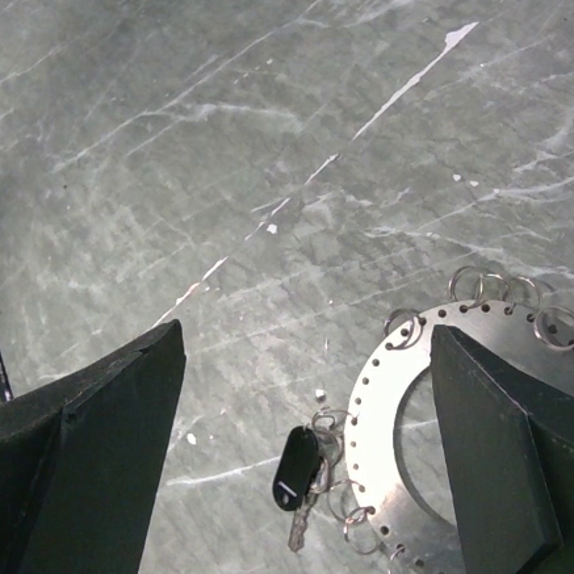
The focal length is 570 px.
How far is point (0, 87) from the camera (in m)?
0.571
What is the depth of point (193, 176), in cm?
41.5
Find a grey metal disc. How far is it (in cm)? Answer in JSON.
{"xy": [410, 526], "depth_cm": 28.4}
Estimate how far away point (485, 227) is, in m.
0.305
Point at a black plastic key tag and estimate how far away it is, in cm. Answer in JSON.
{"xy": [301, 459], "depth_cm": 31.4}
